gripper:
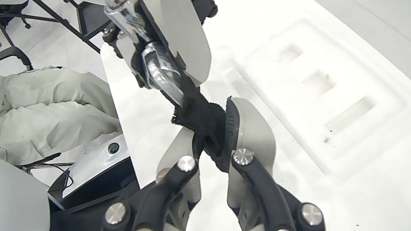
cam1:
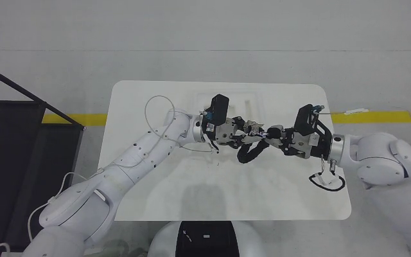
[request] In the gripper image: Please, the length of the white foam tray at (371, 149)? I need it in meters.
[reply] 0.312
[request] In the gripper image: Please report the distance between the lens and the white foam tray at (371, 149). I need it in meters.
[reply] 0.334
